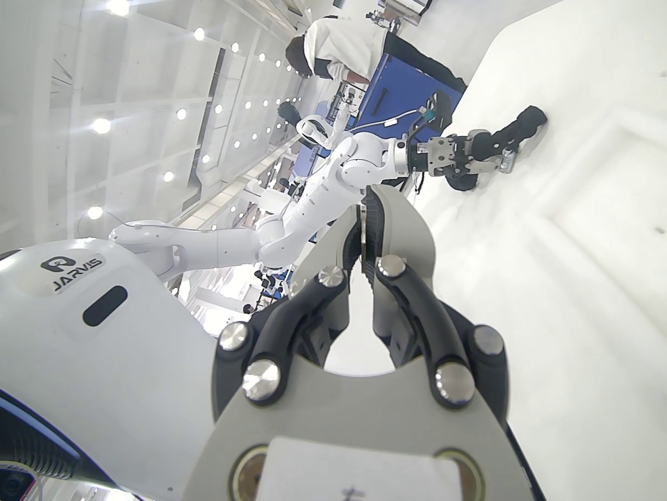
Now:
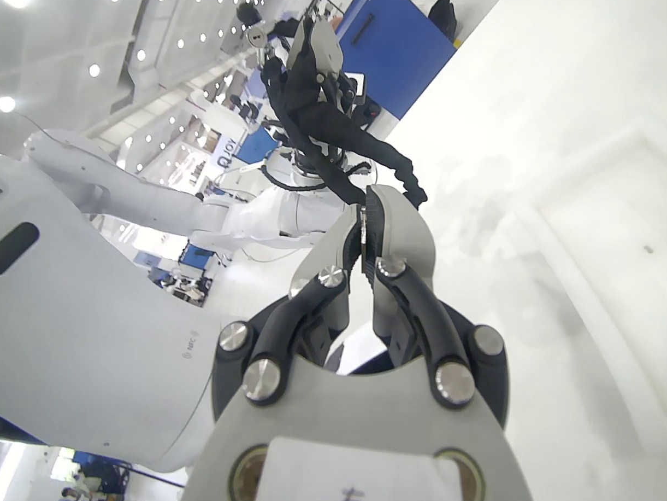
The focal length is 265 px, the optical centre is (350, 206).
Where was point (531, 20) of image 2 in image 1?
[515, 58]
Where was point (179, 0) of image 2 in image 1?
[233, 111]
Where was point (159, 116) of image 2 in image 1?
[222, 207]
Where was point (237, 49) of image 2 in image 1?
[283, 140]
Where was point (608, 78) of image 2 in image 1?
[588, 87]
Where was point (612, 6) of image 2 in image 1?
[578, 27]
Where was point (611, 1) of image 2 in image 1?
[577, 23]
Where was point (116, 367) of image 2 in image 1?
[181, 409]
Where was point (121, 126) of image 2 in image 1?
[191, 220]
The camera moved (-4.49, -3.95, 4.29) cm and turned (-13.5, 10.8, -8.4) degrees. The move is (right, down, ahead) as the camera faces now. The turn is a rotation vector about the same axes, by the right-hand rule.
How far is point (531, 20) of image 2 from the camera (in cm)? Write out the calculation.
In image 1: (515, 58)
Lens distortion: too large to triangulate
Depth ≈ 48.6 cm
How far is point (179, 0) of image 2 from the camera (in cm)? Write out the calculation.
In image 1: (233, 111)
Lens distortion: too large to triangulate
Depth ≈ 485.1 cm
